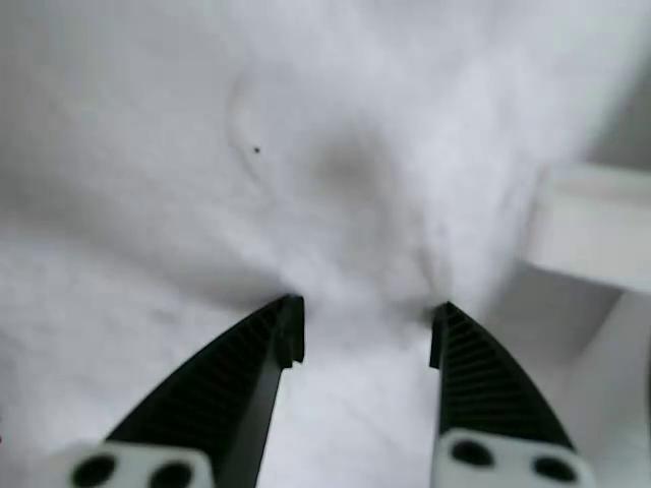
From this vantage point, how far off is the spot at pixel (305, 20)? around 0.081 m
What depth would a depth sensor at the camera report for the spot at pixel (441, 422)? around 0.084 m
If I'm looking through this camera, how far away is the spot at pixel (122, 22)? around 0.081 m
